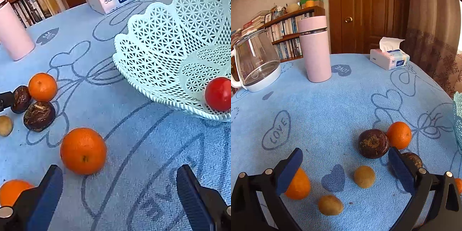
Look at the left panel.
The breadth of the orange seen at column 83, row 151 is about 0.038 metres.
The vector from the mint lattice basket seen at column 227, row 37 to the orange seen at column 83, row 151 has a length of 0.222 metres.
In camera coordinates, the orange seen at column 83, row 151 has a depth of 0.167 metres.
